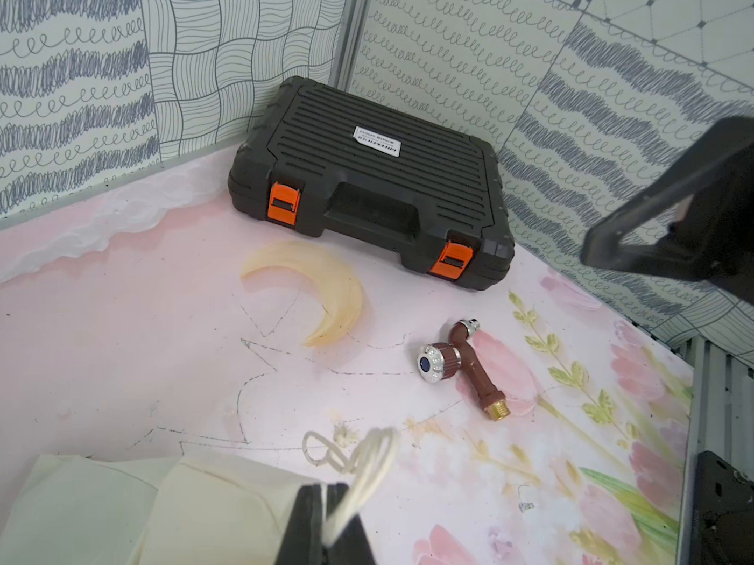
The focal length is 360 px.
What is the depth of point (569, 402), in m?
0.43
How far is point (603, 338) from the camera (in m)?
0.51
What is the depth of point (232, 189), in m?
0.45
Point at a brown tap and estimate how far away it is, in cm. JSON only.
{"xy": [467, 366], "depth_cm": 40.4}
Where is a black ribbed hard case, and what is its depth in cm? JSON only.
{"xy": [373, 176], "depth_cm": 47.7}
